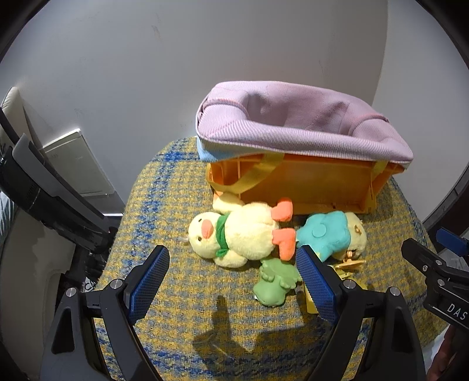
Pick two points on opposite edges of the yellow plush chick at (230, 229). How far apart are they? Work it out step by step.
Physical size ~ 13.2 cm
Edges: (189, 225), (295, 237)
Size in pixels = sqrt((295 - 189)**2 + (237 - 225)**2) = 107 px
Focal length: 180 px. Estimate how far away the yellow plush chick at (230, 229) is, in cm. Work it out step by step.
Depth = focal length * physical size / size in pixels = 180 * 13.2 / 107 = 22.2 cm
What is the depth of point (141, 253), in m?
0.239
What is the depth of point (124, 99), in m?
0.371
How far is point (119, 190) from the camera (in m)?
0.655
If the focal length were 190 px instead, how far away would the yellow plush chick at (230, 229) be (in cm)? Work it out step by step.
Depth = focal length * physical size / size in pixels = 190 * 13.2 / 107 = 23.4 cm
